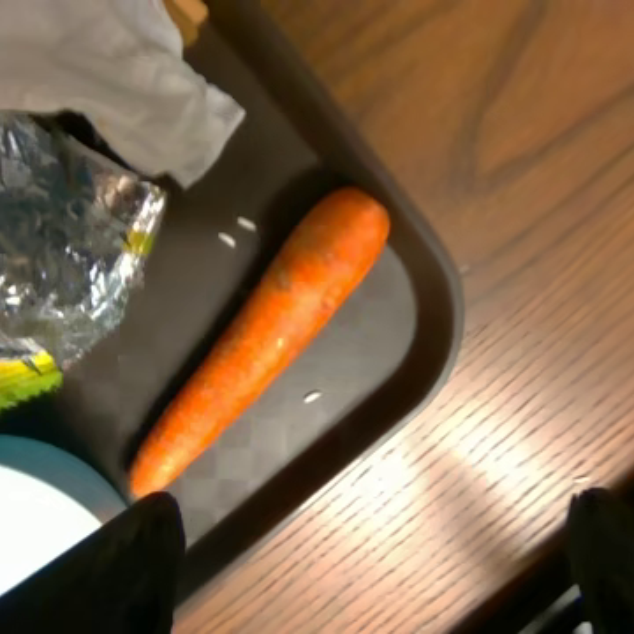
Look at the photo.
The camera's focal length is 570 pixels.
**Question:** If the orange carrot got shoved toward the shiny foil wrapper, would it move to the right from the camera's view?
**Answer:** No

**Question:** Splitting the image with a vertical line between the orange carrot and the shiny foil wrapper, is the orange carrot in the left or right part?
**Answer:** Right

